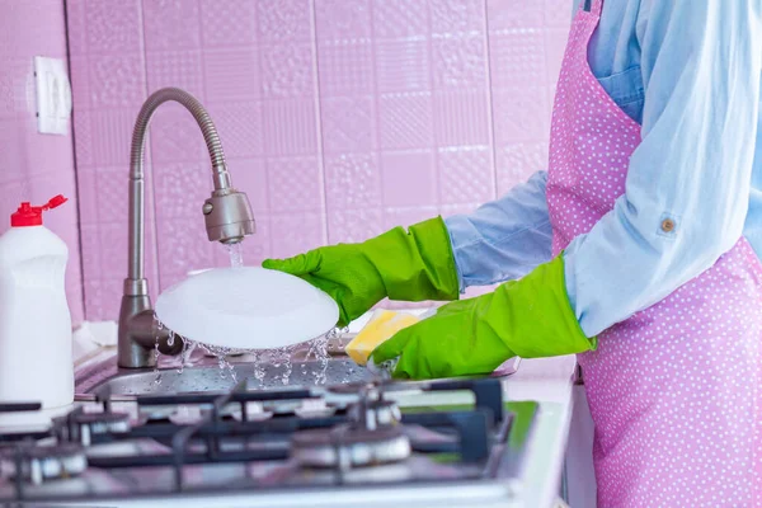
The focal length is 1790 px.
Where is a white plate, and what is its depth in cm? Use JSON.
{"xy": [247, 309], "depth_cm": 188.9}
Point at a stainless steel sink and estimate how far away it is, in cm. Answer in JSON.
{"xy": [216, 376], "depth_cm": 213.7}
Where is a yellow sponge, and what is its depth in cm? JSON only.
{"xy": [377, 333], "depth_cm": 206.1}
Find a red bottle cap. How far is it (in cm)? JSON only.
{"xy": [33, 212], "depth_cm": 183.0}
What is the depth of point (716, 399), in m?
1.798
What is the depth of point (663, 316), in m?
1.812
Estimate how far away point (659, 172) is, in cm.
174.1
